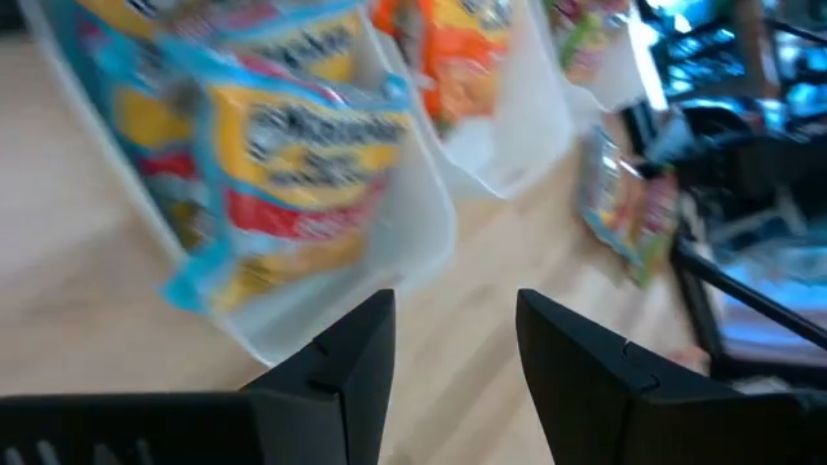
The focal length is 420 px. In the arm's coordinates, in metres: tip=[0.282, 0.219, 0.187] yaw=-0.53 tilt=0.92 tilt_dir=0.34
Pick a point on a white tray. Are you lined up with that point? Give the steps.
White tray: pixel (274, 324)
Where the gripper would land if lowered straight down: (233, 341)
Error right in the image: about 0.023 m
Error up in the image: about 0.011 m
Image right, in the arm's axes = (cos(yaw), sin(yaw)) = (cos(-0.53), sin(-0.53)) = (0.863, -0.506)
Image up, in the arm's axes = (-sin(yaw), cos(yaw)) = (0.506, 0.863)
Move = error right * image right + error up * image up = 0.023 * (0.863, -0.506) + 0.011 * (0.506, 0.863) = (0.025, -0.002) m
New position = tip + move = (0.282, 0.219) + (0.025, -0.002) = (0.307, 0.217) m
Length of the move = sqrt(0.025^2 + (-0.002)^2) = 0.025 m
Lined up (within 0.02 m)? 0.025 >= 0.02, so no
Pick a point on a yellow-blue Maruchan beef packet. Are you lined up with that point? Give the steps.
Yellow-blue Maruchan beef packet: pixel (300, 136)
Where the gripper would land if lowered straight down: (233, 341)
Error right in the image: about -0.016 m (measured in the arm's xy plane; from this camera angle, the point appears right of the landing spot)
Error up in the image: about 0.080 m
Image right, in the arm's axes = (cos(yaw), sin(yaw)) = (cos(-0.53), sin(-0.53)) = (0.863, -0.506)
Image up, in the arm's axes = (-sin(yaw), cos(yaw)) = (0.506, 0.863)
Move = error right * image right + error up * image up = -0.016 * (0.863, -0.506) + 0.080 * (0.506, 0.863) = (0.027, 0.077) m
New position = tip + move = (0.282, 0.219) + (0.027, 0.077) = (0.309, 0.296) m
Length of the move = sqrt(0.027^2 + 0.077^2) = 0.082 m
Lined up (within 0.02 m)? 0.082 >= 0.02, so no
